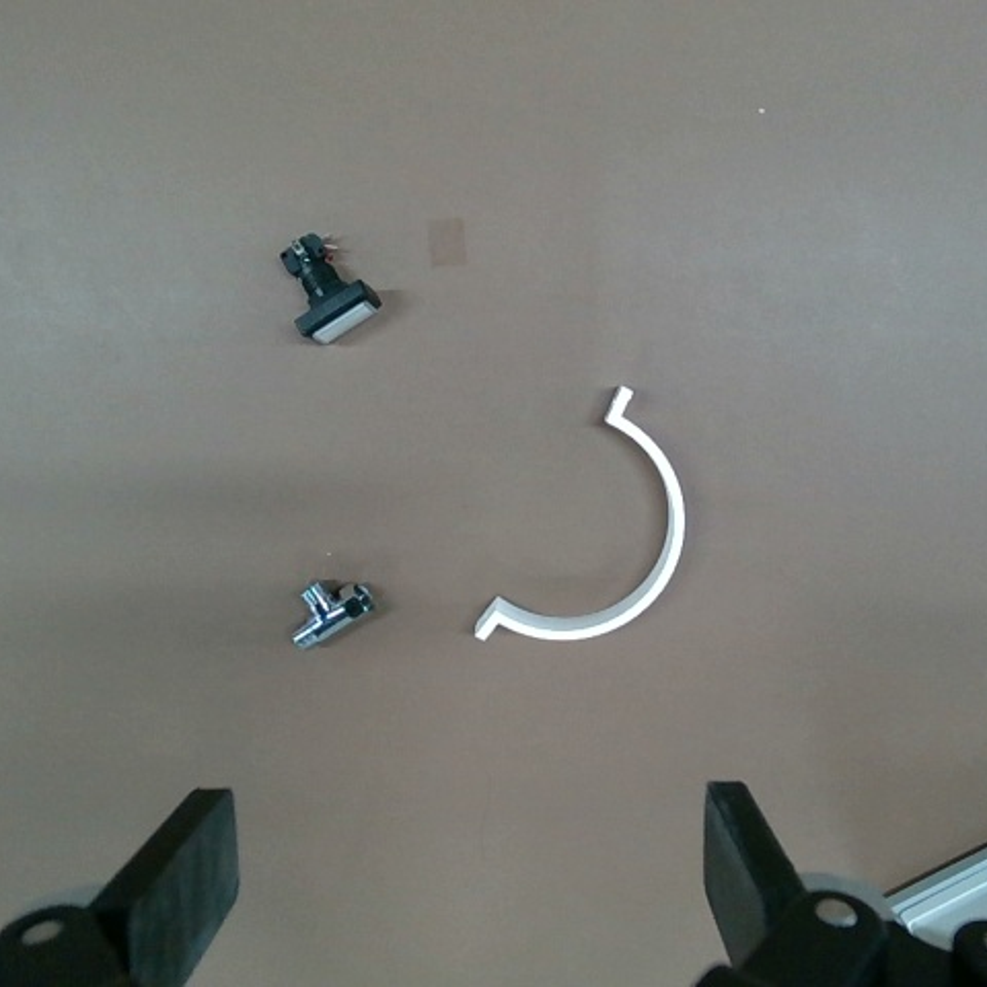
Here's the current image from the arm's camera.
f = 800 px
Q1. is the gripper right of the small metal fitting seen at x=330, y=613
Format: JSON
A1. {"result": true}

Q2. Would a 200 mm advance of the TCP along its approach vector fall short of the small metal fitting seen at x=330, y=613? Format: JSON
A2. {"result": true}

